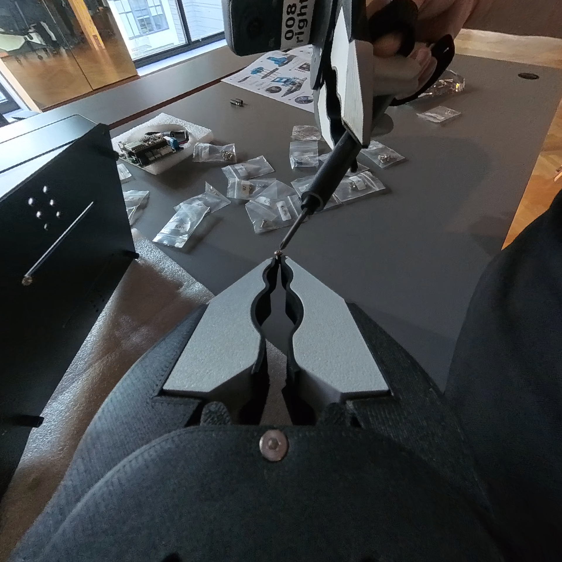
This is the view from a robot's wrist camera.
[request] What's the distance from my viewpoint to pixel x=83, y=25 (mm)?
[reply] It's roughly 1956 mm from the lens.
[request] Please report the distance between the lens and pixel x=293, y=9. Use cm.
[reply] Close to 20.3 cm.
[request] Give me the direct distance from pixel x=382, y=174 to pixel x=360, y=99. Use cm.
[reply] That's roughly 18.4 cm.
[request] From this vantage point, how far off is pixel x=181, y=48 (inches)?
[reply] 119.9 in, roughly.
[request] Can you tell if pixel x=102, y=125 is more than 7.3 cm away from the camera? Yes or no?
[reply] yes
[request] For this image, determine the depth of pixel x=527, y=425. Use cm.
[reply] About 12.3 cm from the camera.
